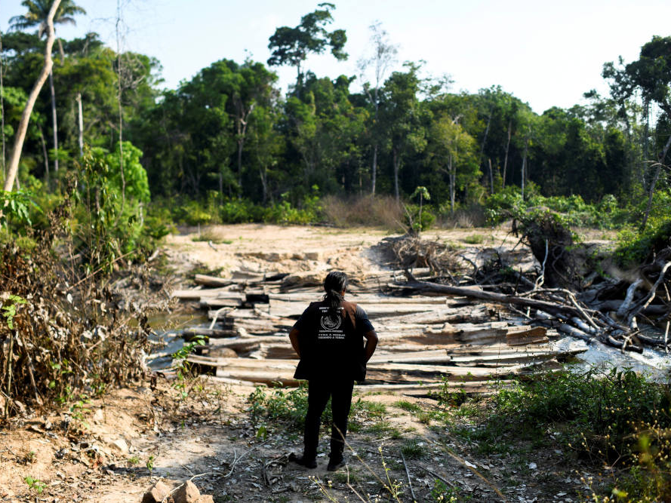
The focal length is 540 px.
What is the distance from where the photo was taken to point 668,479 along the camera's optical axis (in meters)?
3.10

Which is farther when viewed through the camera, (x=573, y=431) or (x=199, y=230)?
(x=199, y=230)

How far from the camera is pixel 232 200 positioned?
32.0 meters

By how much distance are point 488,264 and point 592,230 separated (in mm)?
6060

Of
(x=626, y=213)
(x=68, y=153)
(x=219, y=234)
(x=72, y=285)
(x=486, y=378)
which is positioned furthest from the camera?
(x=68, y=153)

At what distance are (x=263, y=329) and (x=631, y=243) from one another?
27.9ft

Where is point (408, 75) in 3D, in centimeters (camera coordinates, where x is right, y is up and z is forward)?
(416, 999, 3084)

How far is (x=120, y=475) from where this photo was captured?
430 cm

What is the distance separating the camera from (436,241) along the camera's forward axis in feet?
54.2

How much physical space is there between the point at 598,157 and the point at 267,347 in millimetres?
28743

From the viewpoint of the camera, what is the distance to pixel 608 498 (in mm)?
3011

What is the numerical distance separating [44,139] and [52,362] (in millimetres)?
29898

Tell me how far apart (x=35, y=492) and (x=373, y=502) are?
7.82ft

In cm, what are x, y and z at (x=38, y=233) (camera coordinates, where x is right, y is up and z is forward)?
(-312, 19, 572)

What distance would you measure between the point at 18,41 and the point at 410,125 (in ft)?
90.2

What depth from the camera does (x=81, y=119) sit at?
101 feet

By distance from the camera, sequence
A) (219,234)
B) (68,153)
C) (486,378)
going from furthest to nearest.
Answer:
(68,153)
(219,234)
(486,378)

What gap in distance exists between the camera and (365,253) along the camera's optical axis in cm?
1919

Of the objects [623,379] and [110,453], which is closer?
[110,453]

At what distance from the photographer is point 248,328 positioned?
1006 cm

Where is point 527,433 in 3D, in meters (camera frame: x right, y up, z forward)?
(1.80, -1.72, 5.10)

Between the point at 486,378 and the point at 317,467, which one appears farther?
the point at 486,378

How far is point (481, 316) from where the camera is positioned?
10.8m
